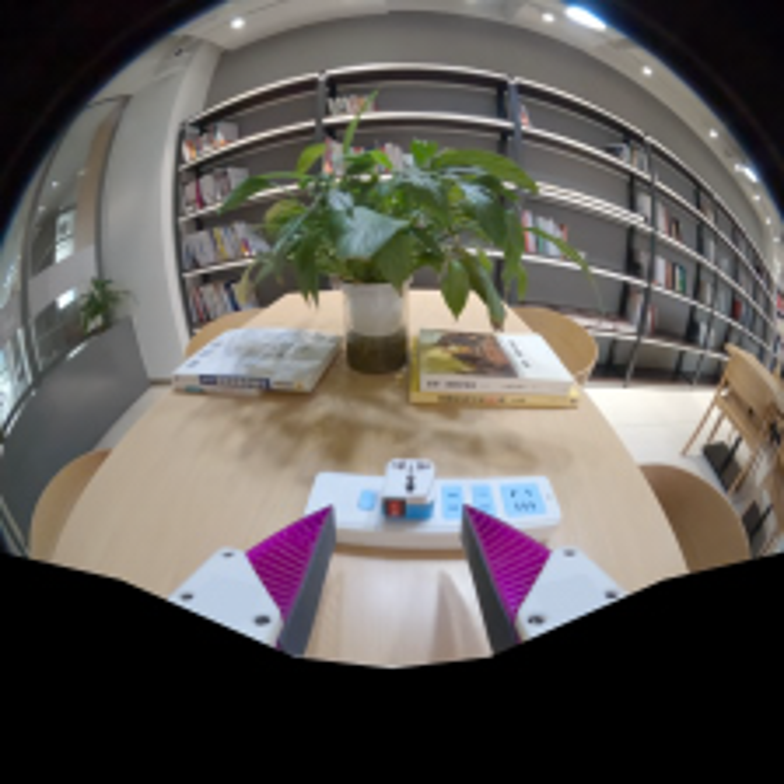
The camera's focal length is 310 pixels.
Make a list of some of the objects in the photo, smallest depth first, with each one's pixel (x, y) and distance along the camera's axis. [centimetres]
- white power strip: [526, 505]; 20.7 cm
- book: [516, 400]; 36.6 cm
- book: [449, 358]; 39.7 cm
- glass vase: [376, 316]; 41.0 cm
- book: [239, 362]; 42.1 cm
- wooden chair: [579, 351]; 67.3 cm
- wooden chair: [232, 320]; 78.4 cm

